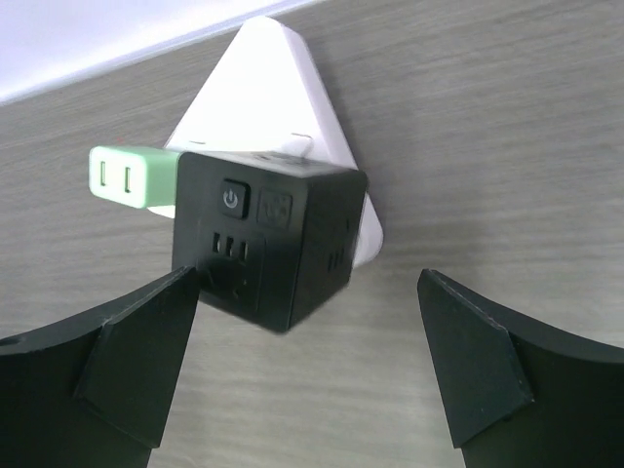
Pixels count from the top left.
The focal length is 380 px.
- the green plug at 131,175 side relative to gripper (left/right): Left.
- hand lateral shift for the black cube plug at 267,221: Left: 0.013 m.
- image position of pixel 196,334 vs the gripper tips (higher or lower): Lower.
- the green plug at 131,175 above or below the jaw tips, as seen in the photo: Above.
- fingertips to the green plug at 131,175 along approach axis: 0.053 m.
